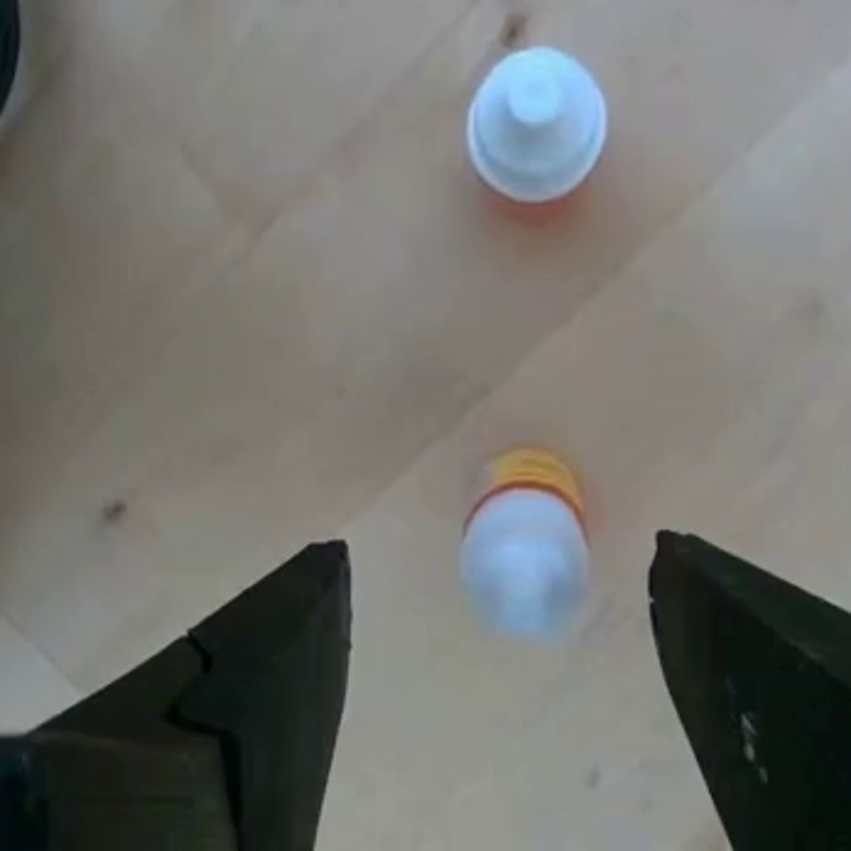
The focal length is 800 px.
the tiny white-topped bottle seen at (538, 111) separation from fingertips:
5.8 centimetres
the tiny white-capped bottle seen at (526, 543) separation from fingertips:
0.8 centimetres
